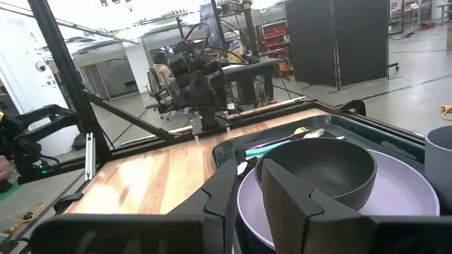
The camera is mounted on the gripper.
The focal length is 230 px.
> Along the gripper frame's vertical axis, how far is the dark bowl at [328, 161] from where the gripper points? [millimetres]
115 millimetres down
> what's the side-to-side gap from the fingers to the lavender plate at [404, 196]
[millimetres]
225 millimetres right
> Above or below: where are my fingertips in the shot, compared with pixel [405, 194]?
above
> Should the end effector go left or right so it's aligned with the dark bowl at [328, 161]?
right
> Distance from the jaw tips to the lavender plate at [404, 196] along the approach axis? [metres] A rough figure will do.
0.16 metres
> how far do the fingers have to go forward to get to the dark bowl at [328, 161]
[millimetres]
212 millimetres
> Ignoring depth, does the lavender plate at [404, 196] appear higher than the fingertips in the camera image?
no
